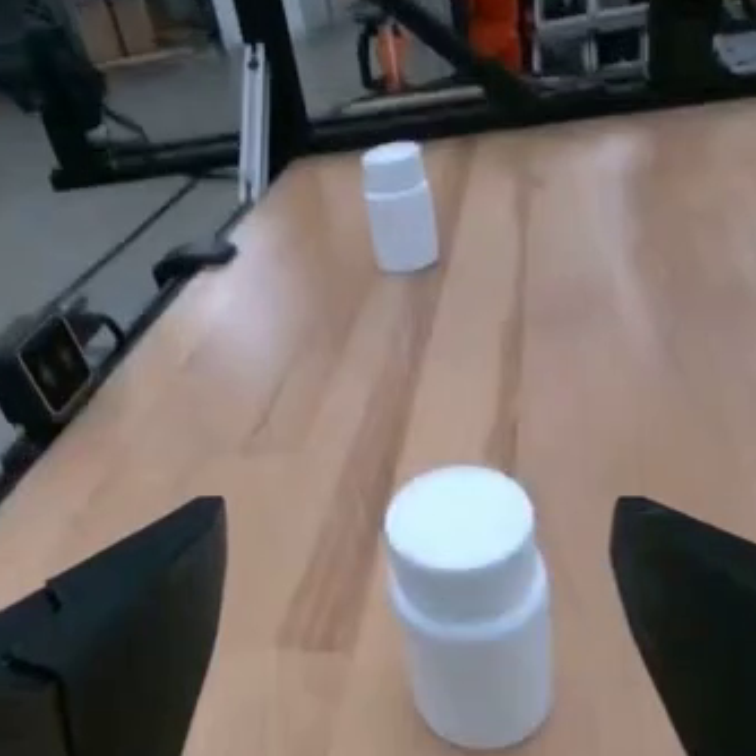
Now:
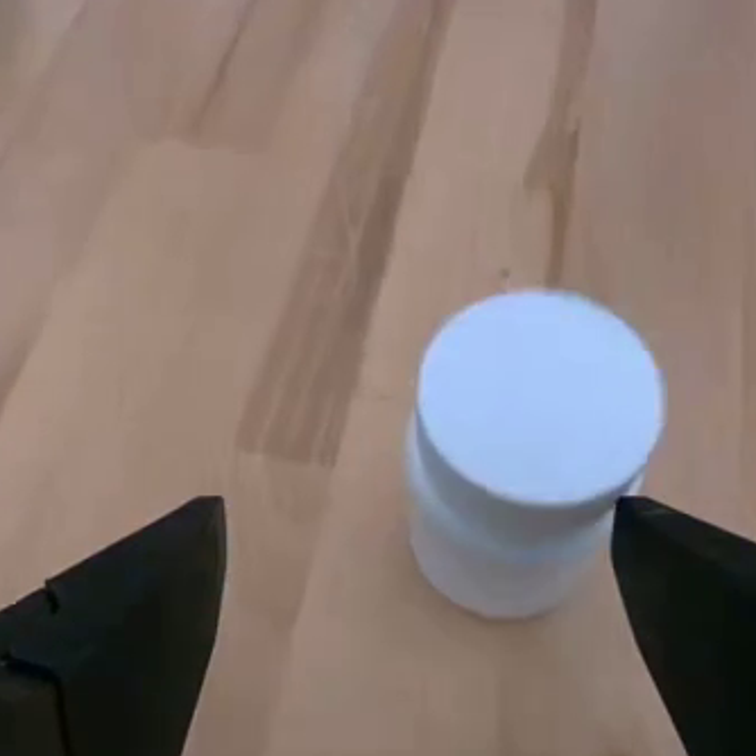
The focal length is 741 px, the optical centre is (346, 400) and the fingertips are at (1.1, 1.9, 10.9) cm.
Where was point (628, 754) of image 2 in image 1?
out of view
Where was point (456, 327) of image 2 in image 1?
[410, 489]
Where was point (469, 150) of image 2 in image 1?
[442, 441]
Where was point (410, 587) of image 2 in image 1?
[419, 739]
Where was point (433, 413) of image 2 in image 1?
[398, 532]
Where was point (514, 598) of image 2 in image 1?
[502, 712]
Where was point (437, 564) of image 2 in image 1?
[432, 695]
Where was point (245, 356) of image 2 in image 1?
[282, 584]
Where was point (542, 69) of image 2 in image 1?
[488, 387]
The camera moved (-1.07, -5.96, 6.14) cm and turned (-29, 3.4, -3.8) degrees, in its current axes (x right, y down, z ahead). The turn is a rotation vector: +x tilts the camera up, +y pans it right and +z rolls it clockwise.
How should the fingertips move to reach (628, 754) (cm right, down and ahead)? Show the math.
In image 1: out of view, so can't triangulate
Depth by eye ≈ 14.7 cm
Right of the camera = (x - centre x) · depth / focal length = (628 - 346) · 14.7 / 741 = 5.6 cm
Down from the camera = (y - centre y) · depth / focal length = (754 - 400) · 14.7 / 741 = 7.0 cm
Offset = (right, down, depth) - fingertips = (5.6, 7.0, 14.7) - (1.1, 1.9, 10.9) = (4.5, 5.1, 3.8) cm
Would closing now pinch that exact spot? no
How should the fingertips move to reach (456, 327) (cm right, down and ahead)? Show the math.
In image 1: (410, 489)
Lens distortion: small
Without the rotation = (410, 489) rotated by (29, -3.4, 3.8) degrees = (375, 102)
Parallax in y = 102 - 327 = -225 px
Pixels from centre = 102 - 400 = -298 px
Depth = (focal length · move down - pixels from centre · move ahead) / parallax = (741 · (-5.96) - (-298) · 6.14) / (-225) = (-4416.36 - (-1829.72)) / (-225) = -2586.64 / (-225) = 11.5 cm
Right of the camera = (x - centre x) · depth / focal length = (456 - 346) · 11.5 / 741 = 1.7 cm
Down from the camera = (y - centre y) · depth / focal length = (327 - 400) · 11.5 / 741 = -1.1 cm
Offset = (right, down, depth) - fingertips = (1.7, -1.1, 11.5) - (1.1, 1.9, 10.9) = (0.6, -3.0, 0.6) cm
Would closing now pinch that exact spot? no
